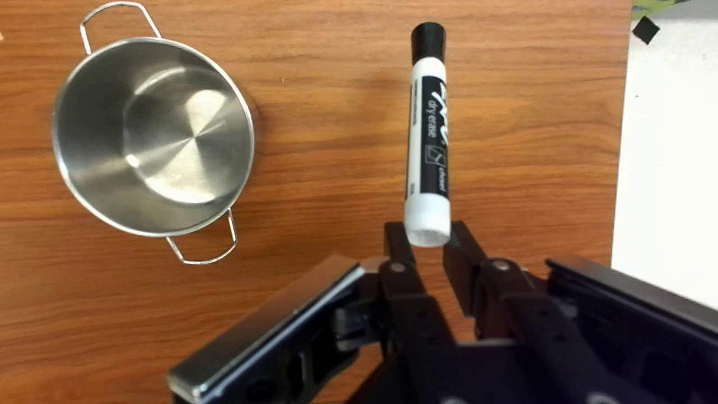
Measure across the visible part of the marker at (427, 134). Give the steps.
Real size ≈ 1.7 cm
Edge pixels: (409, 134), (447, 134)
Size in the image = 447 - 409 = 38 px
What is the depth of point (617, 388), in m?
0.072
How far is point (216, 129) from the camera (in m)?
0.272
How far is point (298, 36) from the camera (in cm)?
26.6
